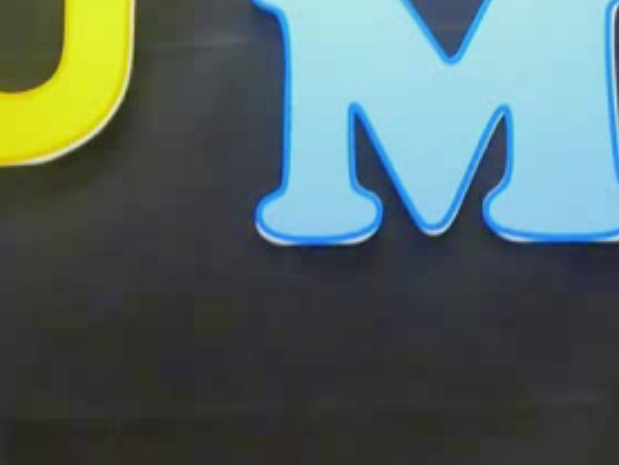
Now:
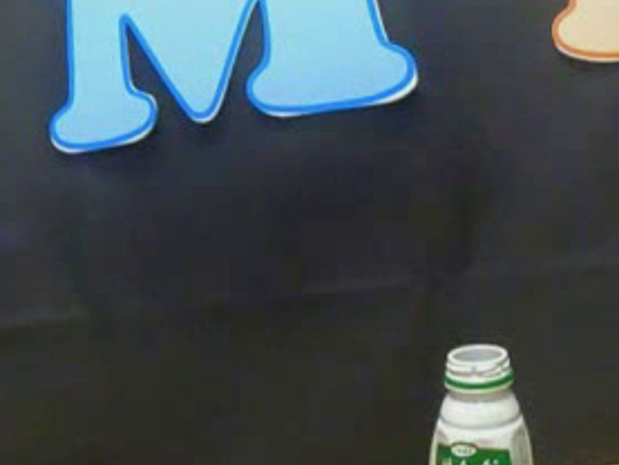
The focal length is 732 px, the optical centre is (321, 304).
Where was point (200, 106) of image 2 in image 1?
[431, 217]
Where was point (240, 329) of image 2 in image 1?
[437, 432]
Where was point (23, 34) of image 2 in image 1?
[221, 98]
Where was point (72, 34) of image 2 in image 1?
[289, 112]
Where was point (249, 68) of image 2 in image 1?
[486, 185]
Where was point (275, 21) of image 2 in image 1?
[518, 139]
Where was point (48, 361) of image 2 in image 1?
[228, 447]
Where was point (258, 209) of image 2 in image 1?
[474, 322]
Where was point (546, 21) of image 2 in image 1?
out of view
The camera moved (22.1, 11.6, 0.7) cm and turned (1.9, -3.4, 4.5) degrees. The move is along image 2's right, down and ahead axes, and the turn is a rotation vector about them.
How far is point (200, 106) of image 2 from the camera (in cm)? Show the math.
Same point in image 1: (431, 217)
Lens distortion: too large to triangulate
Estimated depth ≈ 58.9 cm
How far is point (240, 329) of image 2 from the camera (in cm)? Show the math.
Same point in image 1: (437, 432)
Lens distortion: too large to triangulate
Estimated depth ≈ 62.1 cm
